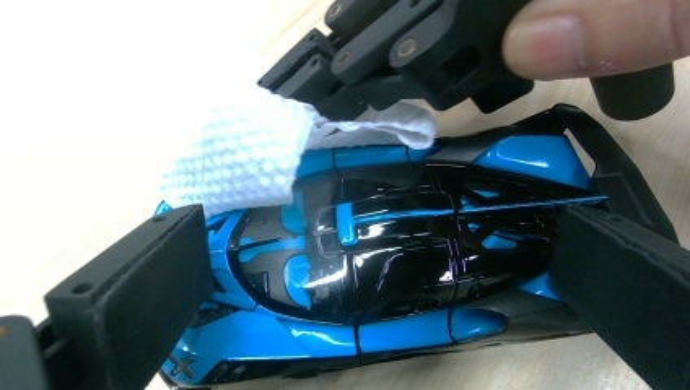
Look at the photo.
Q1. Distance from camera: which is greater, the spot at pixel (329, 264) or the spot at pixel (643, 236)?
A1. The spot at pixel (329, 264)

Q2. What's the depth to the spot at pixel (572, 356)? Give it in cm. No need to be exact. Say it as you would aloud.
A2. Eleven centimetres

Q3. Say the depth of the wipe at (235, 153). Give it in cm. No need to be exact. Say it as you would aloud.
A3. Ten centimetres

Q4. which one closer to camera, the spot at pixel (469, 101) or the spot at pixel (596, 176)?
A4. The spot at pixel (596, 176)

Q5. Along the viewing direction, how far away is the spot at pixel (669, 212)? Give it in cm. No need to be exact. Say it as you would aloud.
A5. Thirteen centimetres

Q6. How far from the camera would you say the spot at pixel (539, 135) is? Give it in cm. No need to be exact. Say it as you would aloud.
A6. Eleven centimetres

